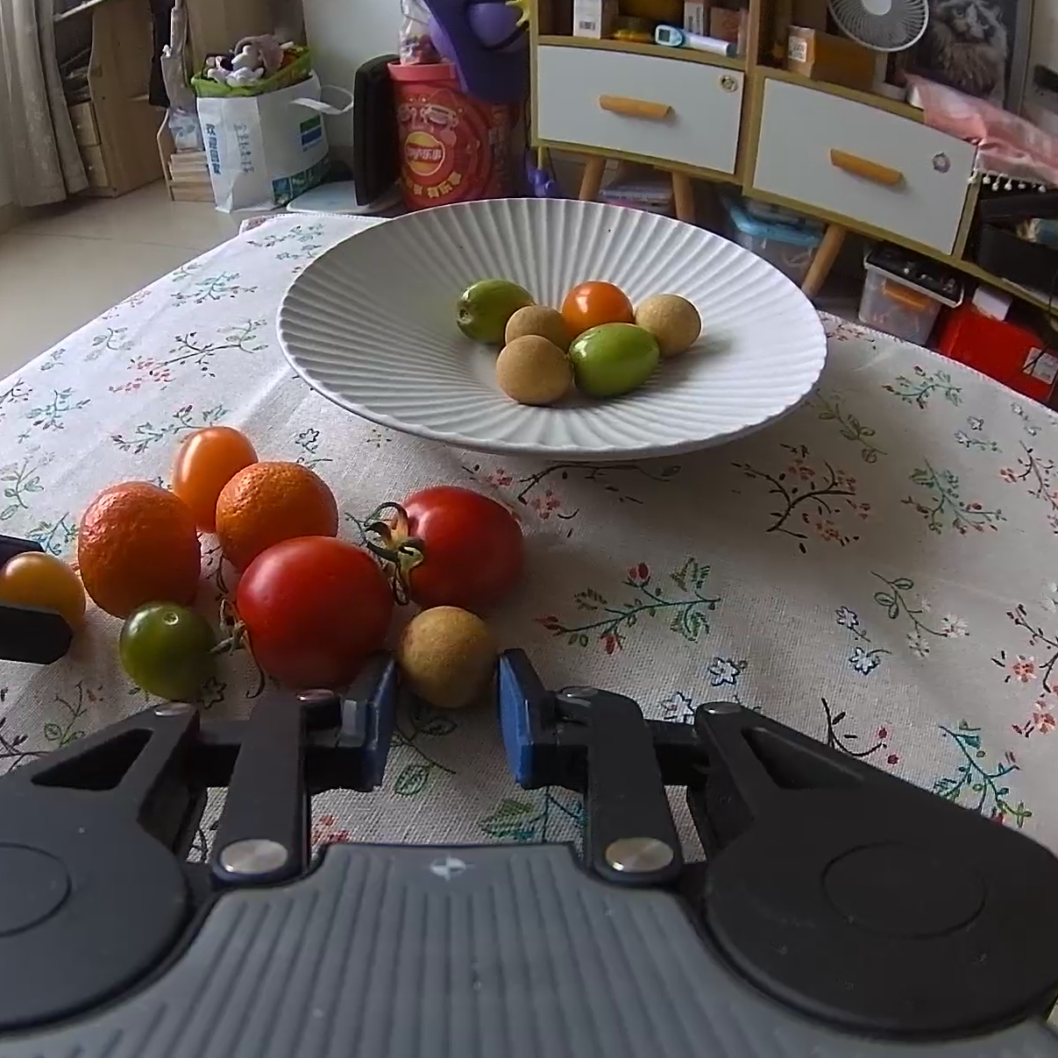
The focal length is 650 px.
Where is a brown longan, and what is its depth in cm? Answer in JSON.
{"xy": [449, 656], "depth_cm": 14.9}
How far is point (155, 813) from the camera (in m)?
0.06
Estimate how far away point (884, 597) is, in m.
0.17
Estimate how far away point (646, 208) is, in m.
1.04
